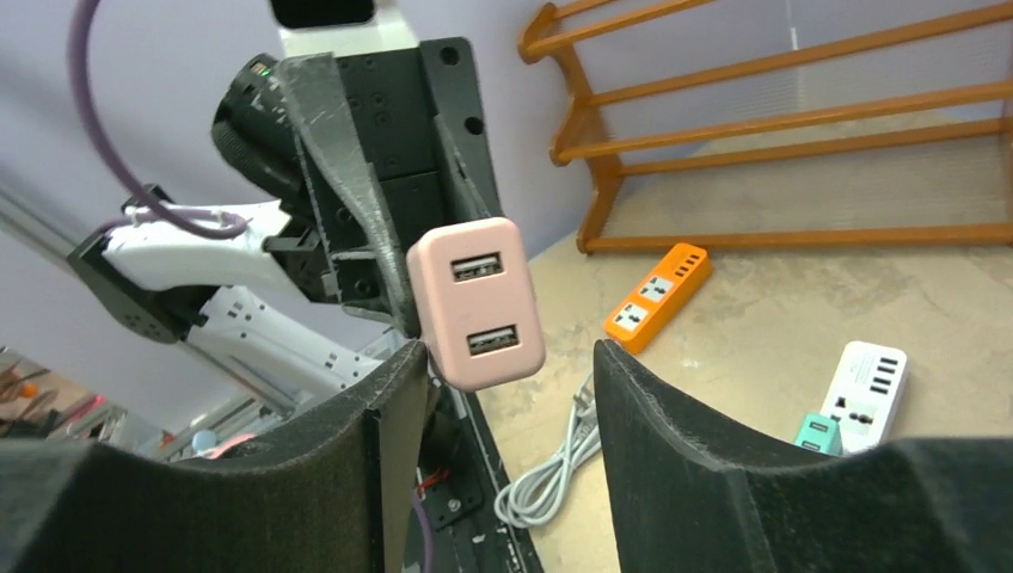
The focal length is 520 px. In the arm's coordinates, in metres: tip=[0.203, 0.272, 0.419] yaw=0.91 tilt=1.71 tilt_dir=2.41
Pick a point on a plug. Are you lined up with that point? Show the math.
Plug: pixel (470, 273)
Where the gripper would land if lowered straight down: (510, 347)
Error right in the picture ≈ 0.006 m, after correcting for the viewing angle (in raw pixels, the point is left of the landing spot)
Error up in the picture ≈ -0.004 m
Picture right, in the arm's axes = (cos(yaw), sin(yaw)) = (cos(0.91), sin(0.91)) = (0.614, 0.790)
Picture up, in the arm's axes = (-sin(yaw), cos(yaw)) = (-0.790, 0.614)
Move = error right · picture right + error up · picture up = 0.006 · (0.614, 0.790) + (-0.004) · (-0.790, 0.614) = (0.007, 0.002) m
Goal = tip + move = (0.203, 0.272) + (0.007, 0.002) = (0.210, 0.274) m
Distance to move = √(0.007² + 0.002²) = 0.007 m
Lined up (within 0.02 m)? 0.007 < 0.02, so yes
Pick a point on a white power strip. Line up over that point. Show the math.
White power strip: pixel (870, 376)
Where the gripper would land if lowered straight down: (510, 347)
Error right in the picture ≈ 0.164 m
Error up in the picture ≈ 0.190 m, after correcting for the viewing angle (in raw pixels, the point is below the landing spot)
Picture right, in the arm's axes = (cos(yaw), sin(yaw)) = (cos(0.91), sin(0.91)) = (0.614, 0.790)
Picture up, in the arm's axes = (-sin(yaw), cos(yaw)) = (-0.790, 0.614)
Move = error right · picture right + error up · picture up = 0.164 · (0.614, 0.790) + 0.190 · (-0.790, 0.614) = (-0.049, 0.246) m
Goal = tip + move = (0.203, 0.272) + (-0.049, 0.246) = (0.154, 0.518) m
Distance to move = √((-0.049)² + 0.246²) = 0.251 m
Lined up before moving (within 0.02 m)? 0.251 ≥ 0.02, so no
